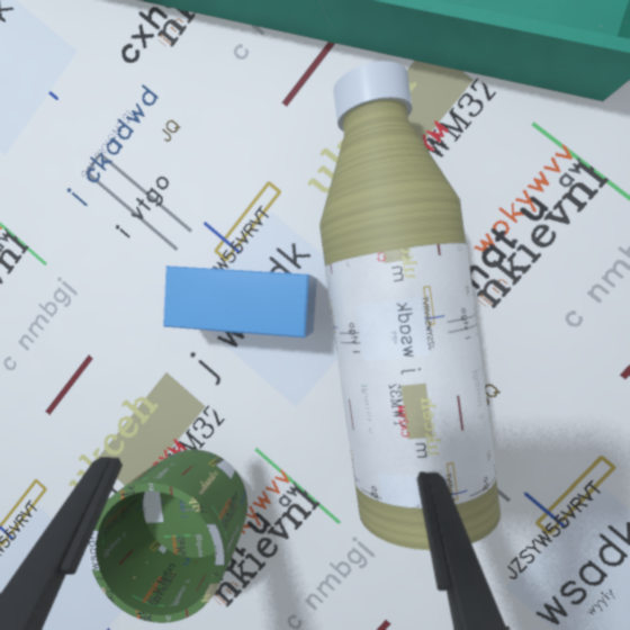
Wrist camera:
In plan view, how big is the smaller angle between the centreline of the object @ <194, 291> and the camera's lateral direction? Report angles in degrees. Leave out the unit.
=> 4
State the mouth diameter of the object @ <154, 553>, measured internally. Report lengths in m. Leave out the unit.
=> 0.052
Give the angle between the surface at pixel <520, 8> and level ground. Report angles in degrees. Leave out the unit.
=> 0
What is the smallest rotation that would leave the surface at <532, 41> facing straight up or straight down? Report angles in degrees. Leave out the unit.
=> 90
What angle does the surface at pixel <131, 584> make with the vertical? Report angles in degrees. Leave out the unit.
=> 1
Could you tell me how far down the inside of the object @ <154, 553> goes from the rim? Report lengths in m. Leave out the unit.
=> 0.034
